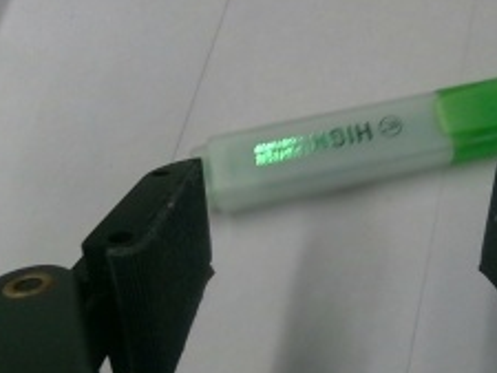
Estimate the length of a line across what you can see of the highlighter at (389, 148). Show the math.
Physical size ≈ 2.5 cm
Edge pixels: (380, 103), (395, 176)
Size in pixels = √((395 − 380)² + (176 − 103)²) = 75 px
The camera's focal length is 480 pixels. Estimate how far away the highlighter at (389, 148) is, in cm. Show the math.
Distance = focal length × physical size ÷ size in pixels = 480 × 2.5 ÷ 75 = 16.0 cm
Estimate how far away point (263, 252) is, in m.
0.16
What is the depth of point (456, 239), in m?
0.15
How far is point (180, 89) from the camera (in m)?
0.17
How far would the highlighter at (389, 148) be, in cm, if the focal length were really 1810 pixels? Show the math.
Distance = focal length × physical size ÷ size in pixels = 1810 × 2.5 ÷ 75 = 60.3 cm
